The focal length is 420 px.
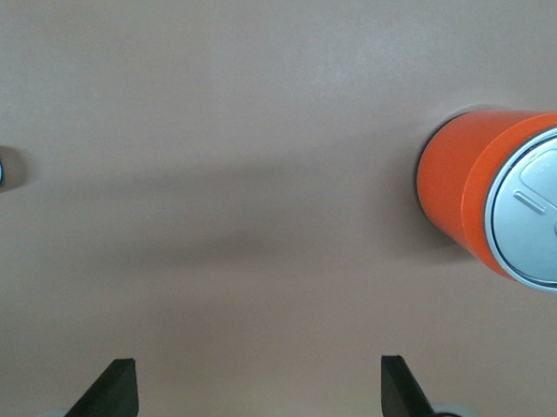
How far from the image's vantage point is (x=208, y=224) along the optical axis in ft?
2.004

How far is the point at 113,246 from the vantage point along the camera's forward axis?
0.624 m

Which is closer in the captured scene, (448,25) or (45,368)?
(448,25)

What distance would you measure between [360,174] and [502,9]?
27.8 cm

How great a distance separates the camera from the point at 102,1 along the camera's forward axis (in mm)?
543

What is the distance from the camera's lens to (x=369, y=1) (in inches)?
20.88

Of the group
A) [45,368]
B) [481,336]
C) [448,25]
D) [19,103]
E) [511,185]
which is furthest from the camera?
[45,368]

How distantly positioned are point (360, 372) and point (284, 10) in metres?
0.549

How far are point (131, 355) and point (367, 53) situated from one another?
57.9cm

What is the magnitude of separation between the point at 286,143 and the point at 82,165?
0.293 meters

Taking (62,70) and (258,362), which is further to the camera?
(258,362)

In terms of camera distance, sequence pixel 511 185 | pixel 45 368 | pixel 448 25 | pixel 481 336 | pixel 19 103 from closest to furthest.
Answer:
pixel 511 185
pixel 448 25
pixel 19 103
pixel 481 336
pixel 45 368

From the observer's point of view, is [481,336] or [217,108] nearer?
[217,108]

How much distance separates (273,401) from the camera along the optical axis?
26.76 inches

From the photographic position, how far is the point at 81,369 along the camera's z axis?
2.225ft

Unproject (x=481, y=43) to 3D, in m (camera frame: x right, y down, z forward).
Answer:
(0.266, -0.217, 0.536)

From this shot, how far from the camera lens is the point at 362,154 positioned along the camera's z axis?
22.75 inches

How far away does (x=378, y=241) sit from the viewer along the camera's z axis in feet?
1.991

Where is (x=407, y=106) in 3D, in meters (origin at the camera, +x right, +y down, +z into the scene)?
(0.175, -0.138, 0.560)

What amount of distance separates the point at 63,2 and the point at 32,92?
5.02 inches

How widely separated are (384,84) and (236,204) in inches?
10.35

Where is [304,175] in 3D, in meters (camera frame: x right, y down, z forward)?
(0.036, -0.047, 0.588)

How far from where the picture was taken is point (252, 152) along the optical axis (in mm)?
583
